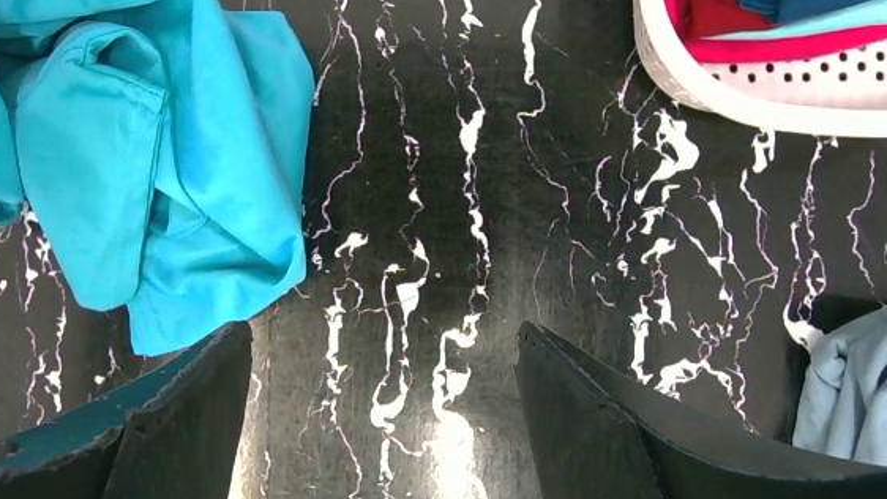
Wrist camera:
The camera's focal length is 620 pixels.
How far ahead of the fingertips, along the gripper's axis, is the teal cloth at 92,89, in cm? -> Approx. 20.1 cm.
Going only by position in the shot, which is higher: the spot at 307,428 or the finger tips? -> The finger tips.
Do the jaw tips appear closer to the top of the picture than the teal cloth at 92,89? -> No.
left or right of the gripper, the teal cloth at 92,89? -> Left.
